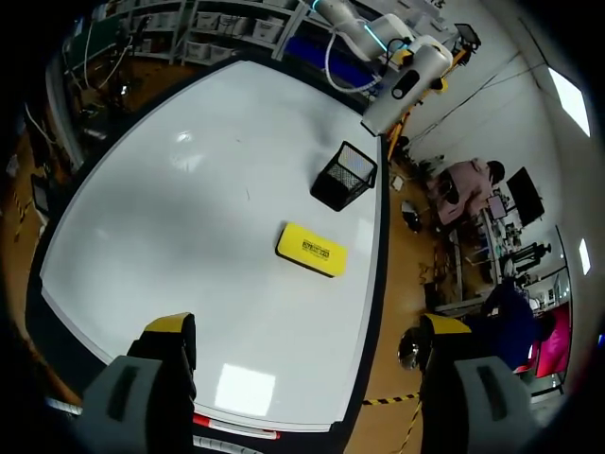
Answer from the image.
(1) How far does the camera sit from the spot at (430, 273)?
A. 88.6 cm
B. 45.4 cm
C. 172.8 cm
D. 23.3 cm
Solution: C.
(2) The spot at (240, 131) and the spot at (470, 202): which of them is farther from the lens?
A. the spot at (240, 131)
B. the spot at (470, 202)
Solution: B.
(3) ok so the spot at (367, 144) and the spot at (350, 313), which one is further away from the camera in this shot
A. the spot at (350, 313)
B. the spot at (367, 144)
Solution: B.
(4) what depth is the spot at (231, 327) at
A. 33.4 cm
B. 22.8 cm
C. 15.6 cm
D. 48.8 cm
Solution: B.
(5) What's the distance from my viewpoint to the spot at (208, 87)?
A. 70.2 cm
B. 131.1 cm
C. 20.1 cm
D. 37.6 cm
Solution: D.
